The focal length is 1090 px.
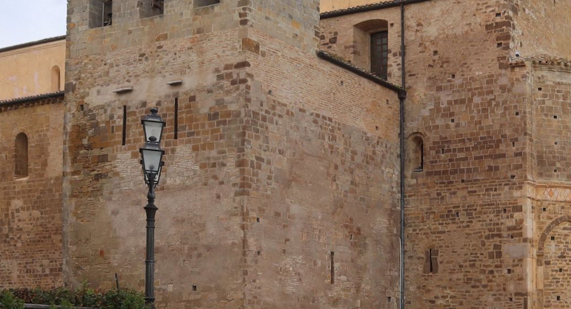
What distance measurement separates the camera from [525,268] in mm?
30610

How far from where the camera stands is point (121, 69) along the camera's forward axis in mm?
29258

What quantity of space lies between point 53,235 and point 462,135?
39.9 ft

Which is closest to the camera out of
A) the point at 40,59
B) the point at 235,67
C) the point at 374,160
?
the point at 235,67

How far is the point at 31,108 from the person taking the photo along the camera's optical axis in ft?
105

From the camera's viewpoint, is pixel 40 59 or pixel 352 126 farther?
pixel 40 59

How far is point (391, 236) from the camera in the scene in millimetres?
32469

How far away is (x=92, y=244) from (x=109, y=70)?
4.65 m

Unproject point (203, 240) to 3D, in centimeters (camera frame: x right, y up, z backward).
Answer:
(-198, -209, -2663)

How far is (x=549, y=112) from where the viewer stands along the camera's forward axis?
104 ft

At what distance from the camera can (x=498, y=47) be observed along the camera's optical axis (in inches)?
1247

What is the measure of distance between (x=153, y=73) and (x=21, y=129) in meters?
5.82

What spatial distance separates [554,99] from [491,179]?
3.00 meters

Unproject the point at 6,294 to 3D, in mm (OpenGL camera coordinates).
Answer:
(-3922, -1964, -15542)

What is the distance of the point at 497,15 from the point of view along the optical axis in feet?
104

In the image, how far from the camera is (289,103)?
92.3 ft

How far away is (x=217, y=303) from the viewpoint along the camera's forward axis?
26.2 metres

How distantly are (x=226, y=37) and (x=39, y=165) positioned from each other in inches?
311

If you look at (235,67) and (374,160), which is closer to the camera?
(235,67)

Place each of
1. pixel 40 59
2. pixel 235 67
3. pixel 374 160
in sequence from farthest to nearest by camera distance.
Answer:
pixel 40 59 > pixel 374 160 > pixel 235 67

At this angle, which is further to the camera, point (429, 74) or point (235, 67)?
point (429, 74)

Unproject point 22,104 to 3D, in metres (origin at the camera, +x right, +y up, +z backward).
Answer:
(-7.69, 1.47, -32.21)

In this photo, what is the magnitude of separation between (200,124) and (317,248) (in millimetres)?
4629
